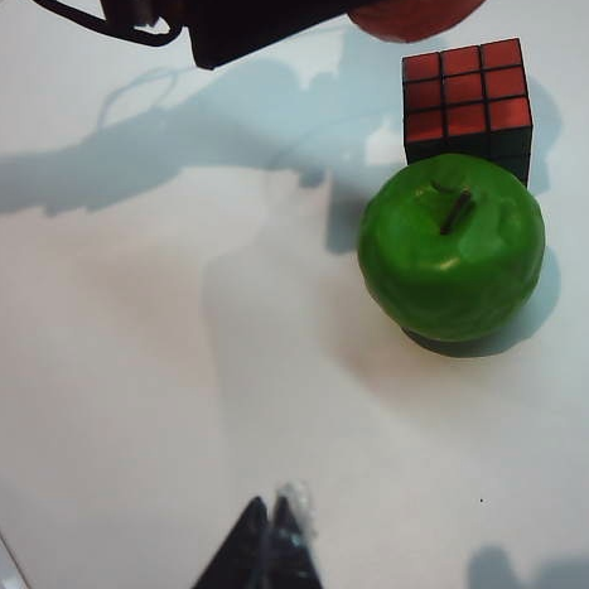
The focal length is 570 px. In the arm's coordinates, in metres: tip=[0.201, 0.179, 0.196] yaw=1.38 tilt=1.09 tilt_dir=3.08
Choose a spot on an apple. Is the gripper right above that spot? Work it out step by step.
Apple: at (452, 241)
Going straight down, the gripper lands at: (401, 575)
Error right in the image: about 0.034 m
Error up in the image: about 0.113 m
Image right, in the arm's axes = (cos(yaw), sin(yaw)) = (cos(1.38), sin(1.38)) = (0.190, 0.982)
Image up, in the arm's axes = (-sin(yaw), cos(yaw)) = (-0.982, 0.190)
Move = error right * image right + error up * image up = 0.034 * (0.190, 0.982) + 0.113 * (-0.982, 0.190) = (-0.105, 0.055) m
New position = tip + move = (0.201, 0.179) + (-0.105, 0.055) = (0.096, 0.234) m
Distance to move = sqrt((-0.105)^2 + 0.055^2) = 0.119 m
Lined up (within 0.02 m)? 0.119 >= 0.02, so no
